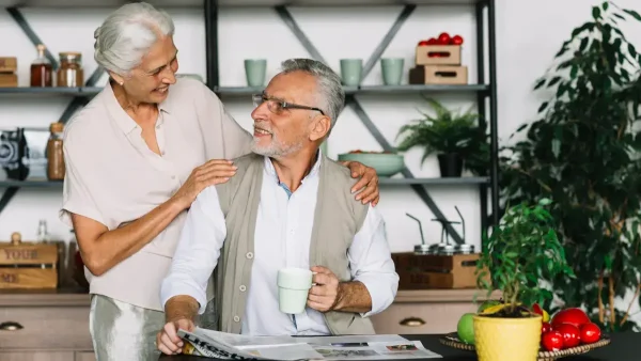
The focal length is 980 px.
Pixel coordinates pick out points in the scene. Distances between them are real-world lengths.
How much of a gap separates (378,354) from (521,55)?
2794 mm

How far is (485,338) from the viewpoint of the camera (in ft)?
6.45

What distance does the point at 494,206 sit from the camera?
167 inches

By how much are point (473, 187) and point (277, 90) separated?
2.13 m

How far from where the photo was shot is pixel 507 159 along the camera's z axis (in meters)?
4.37

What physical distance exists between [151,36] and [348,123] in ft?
6.70

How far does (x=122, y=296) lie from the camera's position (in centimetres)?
271

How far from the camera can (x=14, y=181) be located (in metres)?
4.21

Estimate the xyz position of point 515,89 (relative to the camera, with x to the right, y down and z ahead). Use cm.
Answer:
(91, -43, 461)

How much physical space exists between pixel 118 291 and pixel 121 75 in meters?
0.59

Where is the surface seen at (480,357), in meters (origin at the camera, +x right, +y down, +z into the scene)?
(0.33, 0.36, 2.00)

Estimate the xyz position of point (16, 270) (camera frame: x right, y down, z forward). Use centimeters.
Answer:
(-128, 38, 413)

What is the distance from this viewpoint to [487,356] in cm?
197

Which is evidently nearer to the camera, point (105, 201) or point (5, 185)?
point (105, 201)

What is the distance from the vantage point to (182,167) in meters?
2.77

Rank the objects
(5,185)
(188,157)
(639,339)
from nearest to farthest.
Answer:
(639,339), (188,157), (5,185)

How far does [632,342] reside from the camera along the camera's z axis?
2.30 m

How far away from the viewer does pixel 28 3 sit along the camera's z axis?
440cm

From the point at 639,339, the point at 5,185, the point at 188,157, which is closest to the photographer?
the point at 639,339

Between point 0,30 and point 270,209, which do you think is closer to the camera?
point 270,209

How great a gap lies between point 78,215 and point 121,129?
0.86 ft

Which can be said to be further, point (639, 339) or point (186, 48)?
point (186, 48)

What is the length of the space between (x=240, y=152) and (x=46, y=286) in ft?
5.19
